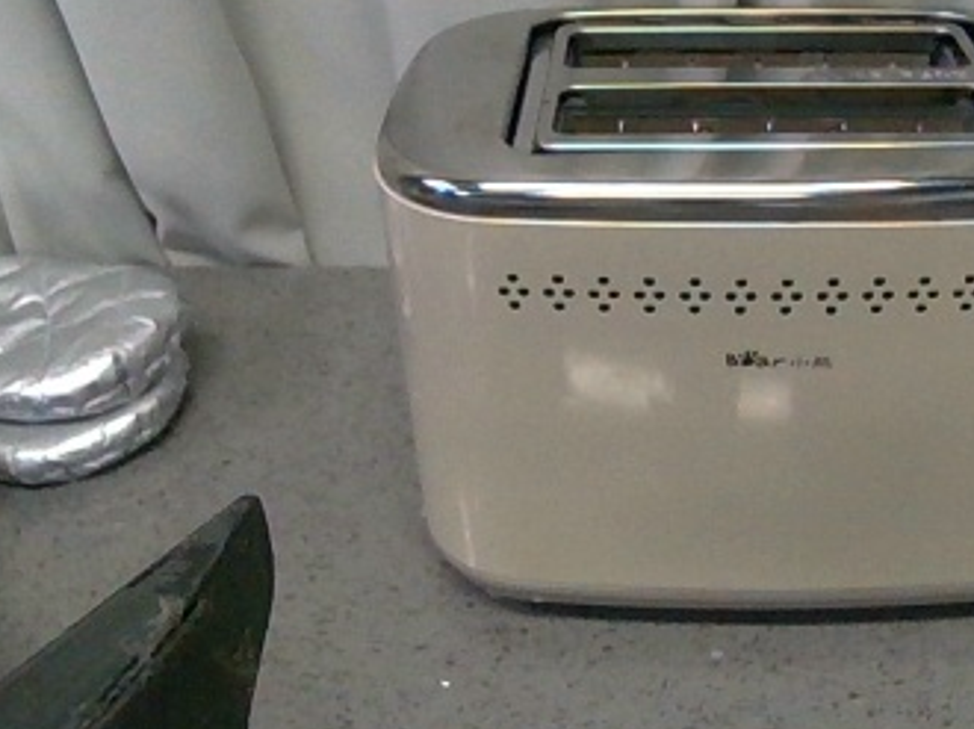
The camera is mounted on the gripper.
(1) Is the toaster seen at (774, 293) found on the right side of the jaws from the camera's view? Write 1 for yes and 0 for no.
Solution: 1
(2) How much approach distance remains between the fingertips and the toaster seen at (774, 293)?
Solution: 21.7 cm.
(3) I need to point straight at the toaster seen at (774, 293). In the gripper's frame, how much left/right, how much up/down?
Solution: 3.2 cm to the right and 10.9 cm down.
